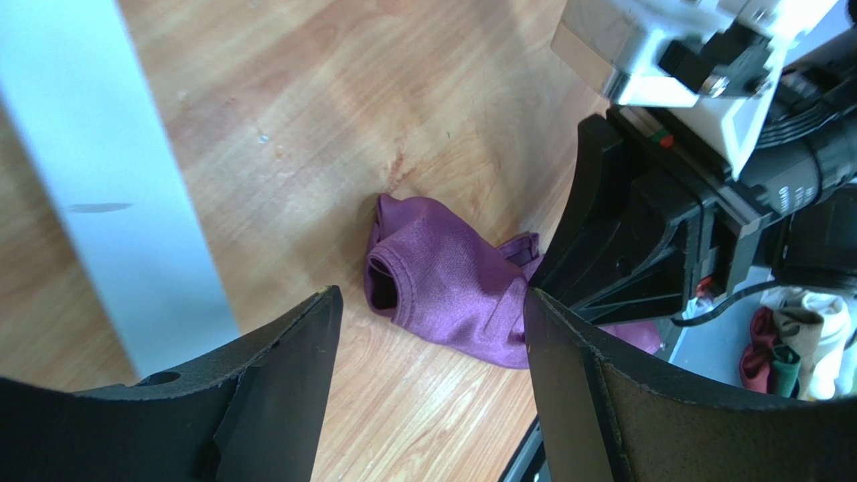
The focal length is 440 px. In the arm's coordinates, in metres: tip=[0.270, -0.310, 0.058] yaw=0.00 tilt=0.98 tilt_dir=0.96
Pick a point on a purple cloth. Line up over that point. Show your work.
Purple cloth: at (444, 282)
Going straight down, the gripper lands at: (371, 281)
Error right in the picture ≈ 0.025 m
Error up in the picture ≈ 0.000 m
Picture right, in the arm's axes = (cos(yaw), sin(yaw)) = (cos(0.00), sin(0.00)) = (1.000, 0.000)
Picture up, in the arm's axes = (-sin(yaw), cos(yaw)) = (0.000, 1.000)
Move = error right · picture right + error up · picture up = 0.025 · (1.000, 0.000) + 0.000 · (0.000, 1.000) = (0.025, 0.000) m
Goal = tip + move = (0.270, -0.310) + (0.025, 0.000) = (0.295, -0.310) m
Length of the move = √(0.025² + 0.000²) = 0.025 m
Lined up before moving (within 0.02 m)? 0.025 ≥ 0.02, so no
